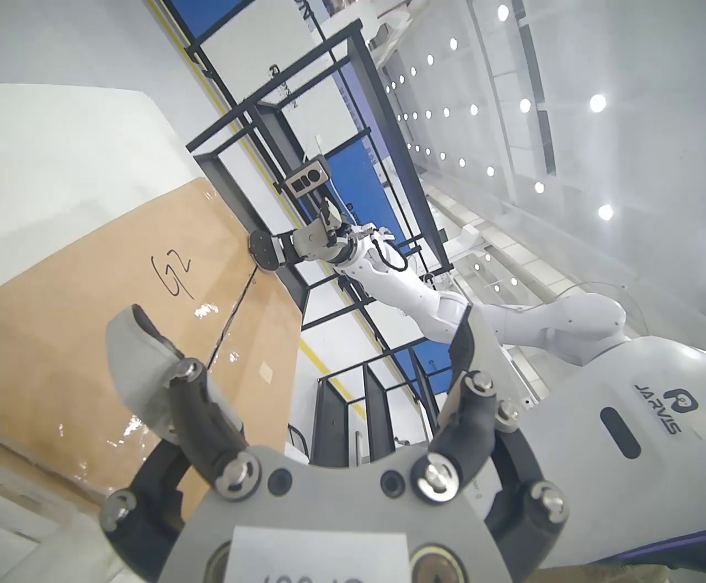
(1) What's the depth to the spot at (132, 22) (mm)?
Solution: 1641 mm
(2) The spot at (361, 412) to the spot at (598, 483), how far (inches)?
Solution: 85.0 in
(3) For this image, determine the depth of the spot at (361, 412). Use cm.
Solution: 230.3 cm
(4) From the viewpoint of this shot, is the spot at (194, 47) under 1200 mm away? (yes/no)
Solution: no
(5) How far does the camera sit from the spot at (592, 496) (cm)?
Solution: 29.0 cm
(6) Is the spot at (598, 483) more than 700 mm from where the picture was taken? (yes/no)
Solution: no
